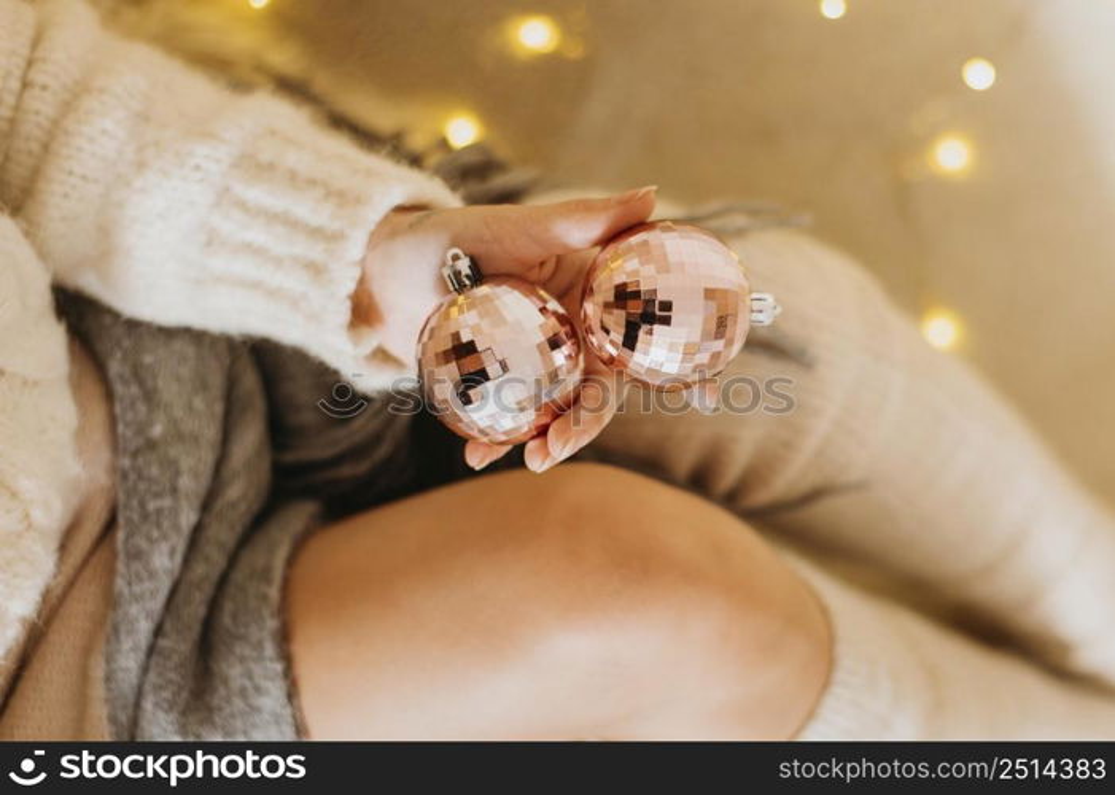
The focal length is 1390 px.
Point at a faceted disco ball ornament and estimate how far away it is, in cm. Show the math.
Location: (670, 304)
Edges: (584, 296), (777, 314)
Apparent span = √((777 − 584)² + (314 − 296)²) = 194 px
Actual span ≈ 6.9 cm
Depth = focal length × actual span / apparent span = 1390 × 6.9 / 194 = 49.4 cm
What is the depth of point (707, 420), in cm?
68.3
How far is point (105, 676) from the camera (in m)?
0.60
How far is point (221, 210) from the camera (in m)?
0.58
